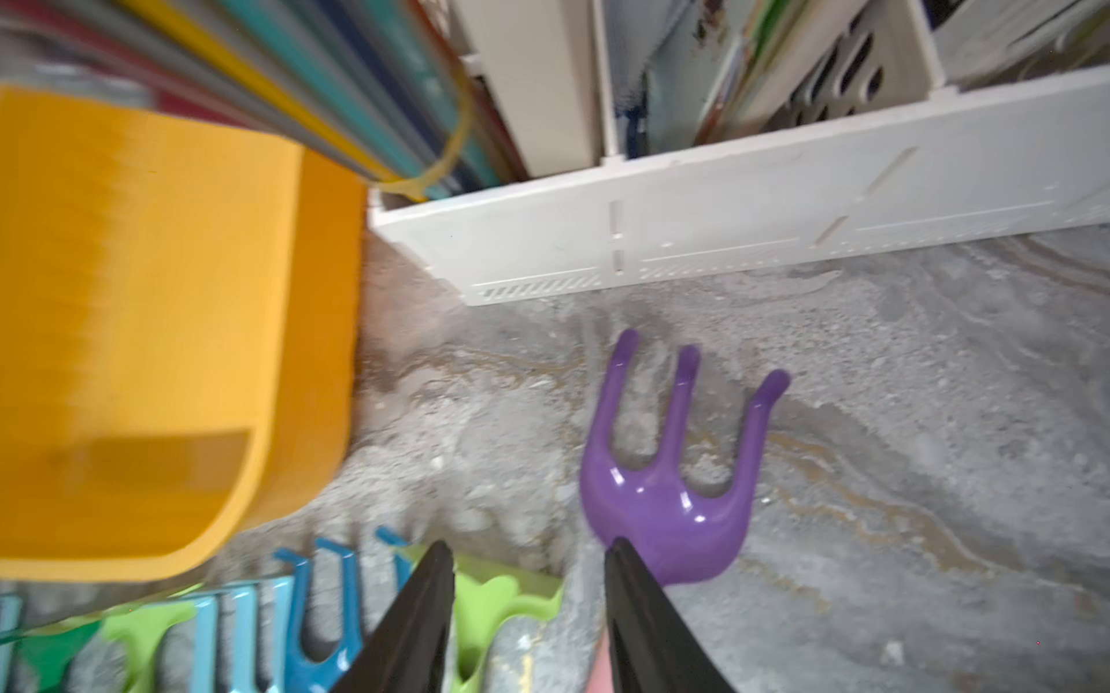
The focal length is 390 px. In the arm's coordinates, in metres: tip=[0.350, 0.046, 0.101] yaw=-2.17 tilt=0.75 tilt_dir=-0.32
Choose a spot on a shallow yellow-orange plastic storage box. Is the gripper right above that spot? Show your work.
Shallow yellow-orange plastic storage box: at (182, 243)
Where the gripper would land: (585, 508)
Error right in the picture ≈ -0.282 m
Error up in the picture ≈ 0.156 m
Picture right, in the arm's axes = (cos(yaw), sin(yaw)) = (cos(-2.17), sin(-2.17)) = (-0.564, -0.826)
Picture up, in the arm's axes = (-sin(yaw), cos(yaw)) = (0.826, -0.564)
Move = error right × picture right + error up × picture up = -0.282 × (-0.564, -0.826) + 0.156 × (0.826, -0.564) = (0.288, 0.145) m
New position = tip + move = (0.350, 0.046) + (0.288, 0.145) = (0.638, 0.191) m
Distance to move = √(0.288² + 0.145²) = 0.322 m
Lined up (within 0.02 m)? 0.322 ≥ 0.02, so no
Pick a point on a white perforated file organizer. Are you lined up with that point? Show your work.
White perforated file organizer: at (988, 162)
Where the gripper would land: (585, 508)
Error right in the picture ≈ 0.132 m
Error up in the picture ≈ 0.103 m
Picture right, in the arm's axes = (cos(yaw), sin(yaw)) = (cos(-2.17), sin(-2.17)) = (-0.564, -0.826)
Picture up, in the arm's axes = (-sin(yaw), cos(yaw)) = (0.826, -0.564)
Move = error right × picture right + error up × picture up = 0.132 × (-0.564, -0.826) + 0.103 × (0.826, -0.564) = (0.011, -0.167) m
New position = tip + move = (0.350, 0.046) + (0.011, -0.167) = (0.361, -0.121) m
Distance to move = √(0.011² + (-0.167)²) = 0.167 m
Lined up (within 0.02 m)? 0.167 ≥ 0.02, so no
